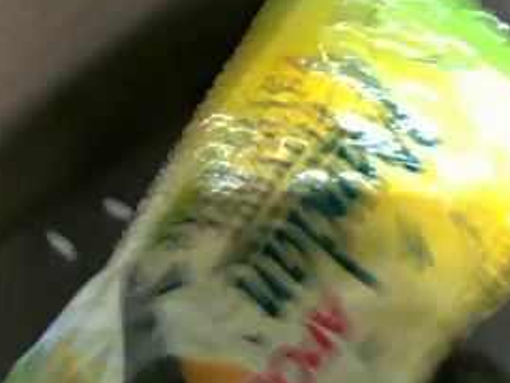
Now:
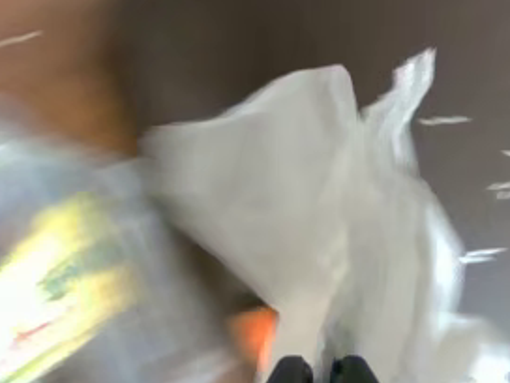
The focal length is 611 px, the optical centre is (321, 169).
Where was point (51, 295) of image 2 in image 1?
out of view
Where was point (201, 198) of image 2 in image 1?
out of view
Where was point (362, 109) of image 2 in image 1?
out of view
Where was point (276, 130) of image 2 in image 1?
out of view
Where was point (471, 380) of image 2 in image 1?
out of view
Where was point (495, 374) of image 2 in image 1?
out of view
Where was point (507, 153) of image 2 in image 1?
out of view
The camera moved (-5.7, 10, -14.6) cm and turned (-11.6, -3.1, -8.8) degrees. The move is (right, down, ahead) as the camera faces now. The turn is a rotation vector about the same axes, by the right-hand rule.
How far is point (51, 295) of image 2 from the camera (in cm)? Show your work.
In image 1: out of view, so can't triangulate
Depth ~ 27.9 cm
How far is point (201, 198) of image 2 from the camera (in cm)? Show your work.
In image 1: out of view, so can't triangulate
Depth ~ 26.7 cm
